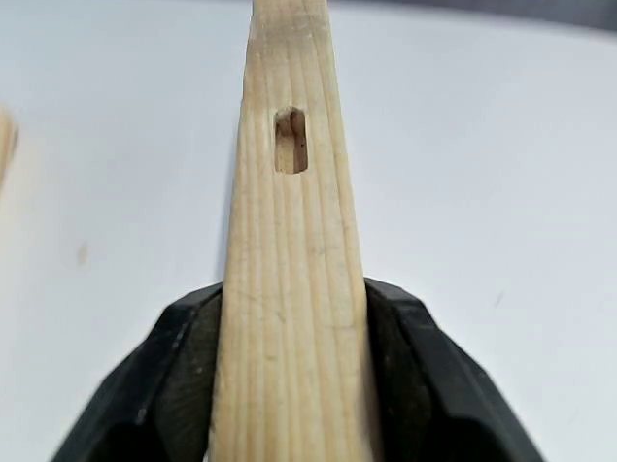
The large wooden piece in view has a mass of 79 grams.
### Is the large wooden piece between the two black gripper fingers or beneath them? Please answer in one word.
Between

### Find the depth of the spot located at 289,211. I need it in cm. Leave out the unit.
9.2

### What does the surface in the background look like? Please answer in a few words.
A plain white surface

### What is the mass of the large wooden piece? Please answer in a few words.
79 grams

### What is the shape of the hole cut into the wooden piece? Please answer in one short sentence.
The hole is an elongated slot with a rounded end.

